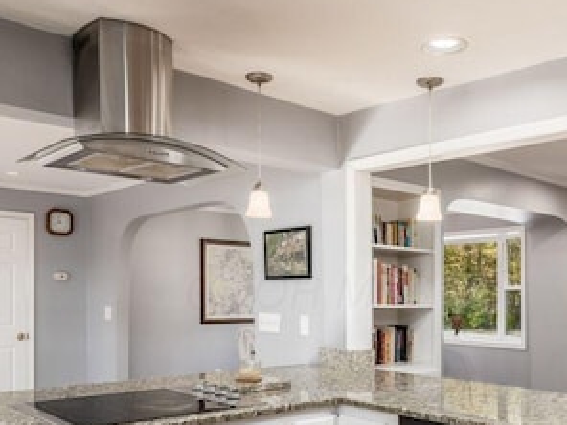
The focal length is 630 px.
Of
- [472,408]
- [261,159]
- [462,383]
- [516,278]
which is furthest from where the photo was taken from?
[516,278]

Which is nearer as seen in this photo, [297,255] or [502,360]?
[297,255]

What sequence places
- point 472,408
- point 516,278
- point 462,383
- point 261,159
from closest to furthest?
point 472,408 → point 462,383 → point 261,159 → point 516,278

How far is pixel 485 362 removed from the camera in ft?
21.3

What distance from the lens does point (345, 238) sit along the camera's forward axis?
356 cm

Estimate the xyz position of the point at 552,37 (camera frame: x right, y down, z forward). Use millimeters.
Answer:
(1075, -688, 2567)

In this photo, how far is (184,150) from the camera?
2.45 m

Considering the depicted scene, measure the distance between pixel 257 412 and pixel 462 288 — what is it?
17.5ft

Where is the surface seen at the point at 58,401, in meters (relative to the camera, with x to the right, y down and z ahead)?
(-0.85, 0.72, 2.35)

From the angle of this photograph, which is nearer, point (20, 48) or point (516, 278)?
point (20, 48)

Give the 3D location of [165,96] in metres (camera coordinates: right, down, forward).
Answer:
(-0.46, -0.45, 2.58)

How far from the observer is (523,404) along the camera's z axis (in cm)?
231

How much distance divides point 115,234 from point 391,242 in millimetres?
2803

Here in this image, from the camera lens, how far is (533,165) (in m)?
5.03

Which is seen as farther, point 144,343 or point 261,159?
point 144,343

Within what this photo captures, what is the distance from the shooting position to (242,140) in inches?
128

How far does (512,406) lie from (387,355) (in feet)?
6.15

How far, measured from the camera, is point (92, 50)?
255cm

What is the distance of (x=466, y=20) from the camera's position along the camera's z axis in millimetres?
2447

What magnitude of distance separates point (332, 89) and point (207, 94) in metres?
0.62

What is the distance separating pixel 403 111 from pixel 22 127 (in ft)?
7.57

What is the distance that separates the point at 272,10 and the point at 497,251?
518cm

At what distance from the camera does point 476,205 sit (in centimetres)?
496
